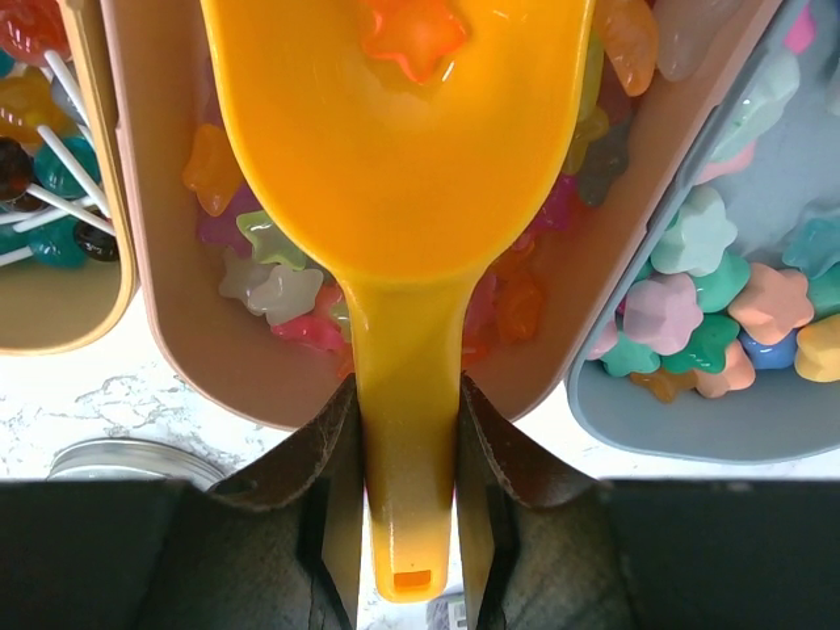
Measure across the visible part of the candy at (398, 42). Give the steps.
Physical span ≈ 1.6 cm
Edge pixels: (361, 42), (465, 42)
Apparent span = 465 - 361 = 104 px
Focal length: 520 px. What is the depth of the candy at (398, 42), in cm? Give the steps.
Distance = focal length * physical span / apparent span = 520 * 1.6 / 104 = 8.0 cm
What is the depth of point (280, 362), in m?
0.153
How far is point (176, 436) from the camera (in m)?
0.220
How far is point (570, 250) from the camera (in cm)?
13.1
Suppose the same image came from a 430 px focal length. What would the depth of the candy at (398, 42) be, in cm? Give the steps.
Distance = focal length * physical span / apparent span = 430 * 1.6 / 104 = 6.6 cm
